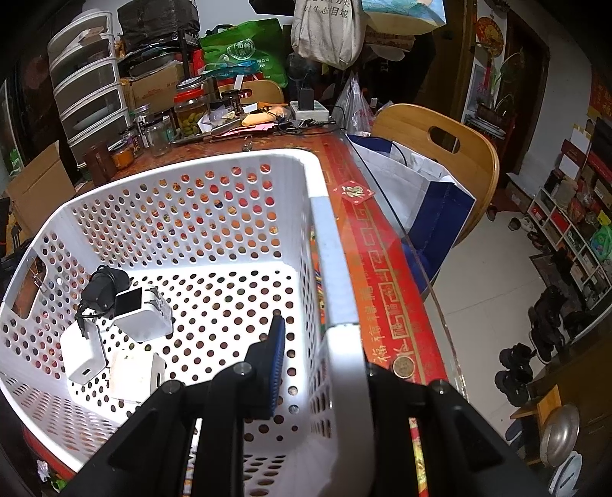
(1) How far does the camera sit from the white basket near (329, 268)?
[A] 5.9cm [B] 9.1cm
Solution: B
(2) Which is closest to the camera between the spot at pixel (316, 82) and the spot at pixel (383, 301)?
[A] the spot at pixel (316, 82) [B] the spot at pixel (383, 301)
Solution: B
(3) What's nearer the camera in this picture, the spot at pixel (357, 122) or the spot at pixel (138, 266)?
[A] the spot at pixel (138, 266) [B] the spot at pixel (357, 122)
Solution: A
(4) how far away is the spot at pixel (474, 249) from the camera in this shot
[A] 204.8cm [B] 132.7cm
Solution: B
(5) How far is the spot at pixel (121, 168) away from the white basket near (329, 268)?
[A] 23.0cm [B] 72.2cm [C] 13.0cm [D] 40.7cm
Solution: B
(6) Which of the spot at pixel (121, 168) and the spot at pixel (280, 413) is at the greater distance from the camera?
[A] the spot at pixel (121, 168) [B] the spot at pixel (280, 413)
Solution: A
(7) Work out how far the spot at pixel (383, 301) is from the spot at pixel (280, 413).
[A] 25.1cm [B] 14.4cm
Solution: B
